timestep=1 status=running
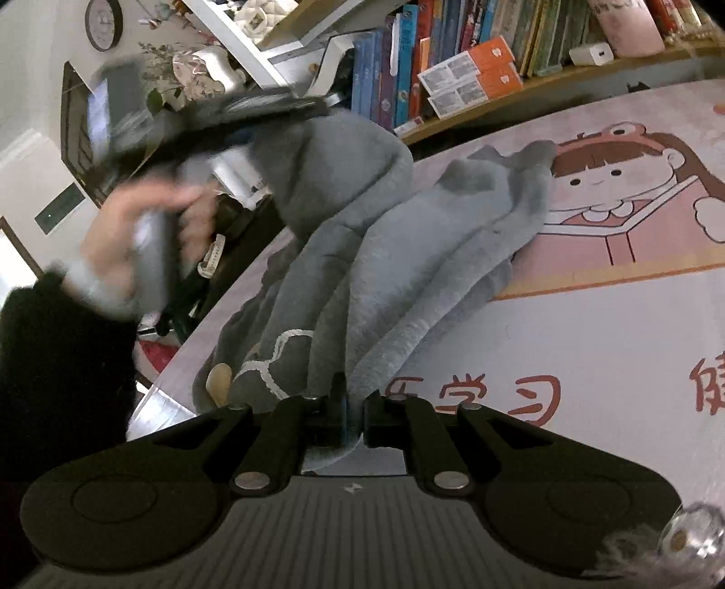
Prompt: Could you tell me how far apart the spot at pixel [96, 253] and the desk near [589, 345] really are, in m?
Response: 0.285 m

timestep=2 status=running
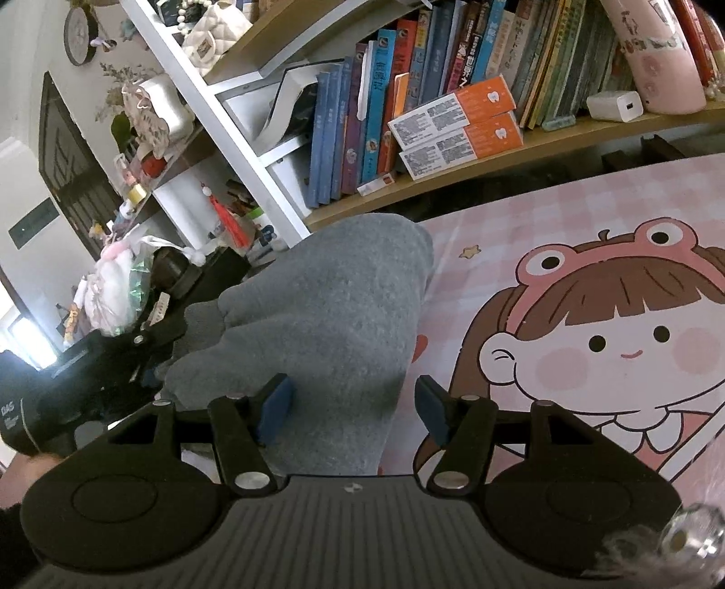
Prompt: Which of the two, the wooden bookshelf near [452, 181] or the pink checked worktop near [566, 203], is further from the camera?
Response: The wooden bookshelf

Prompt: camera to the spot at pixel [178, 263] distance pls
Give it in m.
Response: 0.597 m

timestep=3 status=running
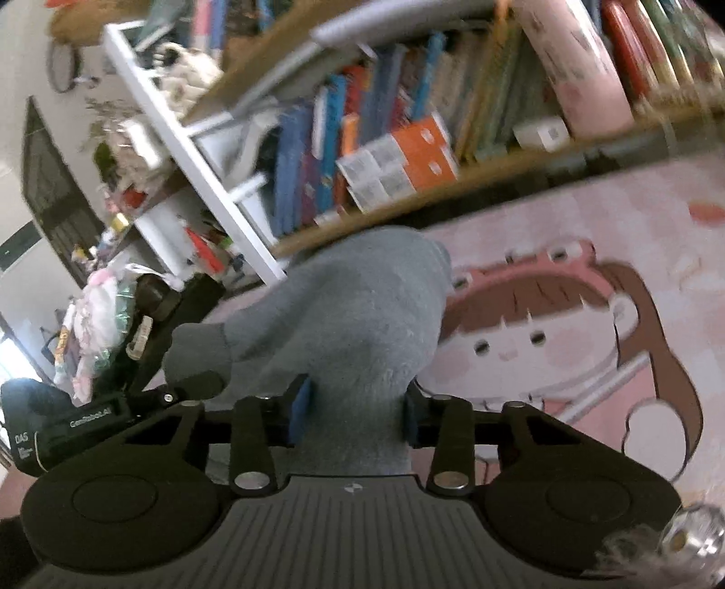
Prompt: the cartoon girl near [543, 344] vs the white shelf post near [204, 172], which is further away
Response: The white shelf post

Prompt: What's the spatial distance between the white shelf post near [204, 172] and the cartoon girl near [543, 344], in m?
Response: 0.528 m

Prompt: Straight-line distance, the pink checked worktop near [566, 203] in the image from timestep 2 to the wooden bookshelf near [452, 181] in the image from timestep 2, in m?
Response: 0.147 m

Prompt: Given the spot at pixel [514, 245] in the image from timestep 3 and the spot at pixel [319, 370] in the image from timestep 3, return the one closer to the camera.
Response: The spot at pixel [319, 370] in the image from timestep 3

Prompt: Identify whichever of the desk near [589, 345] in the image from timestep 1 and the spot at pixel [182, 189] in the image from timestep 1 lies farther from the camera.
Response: The spot at pixel [182, 189] in the image from timestep 1

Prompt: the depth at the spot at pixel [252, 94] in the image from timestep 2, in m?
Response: 0.500 m

